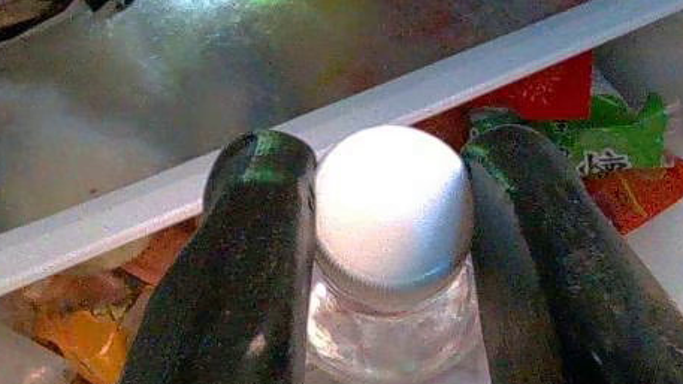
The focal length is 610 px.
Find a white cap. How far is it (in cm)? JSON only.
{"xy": [393, 205], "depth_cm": 9.4}
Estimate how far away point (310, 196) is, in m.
0.089
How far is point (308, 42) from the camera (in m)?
0.442
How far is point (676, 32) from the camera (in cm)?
48.9
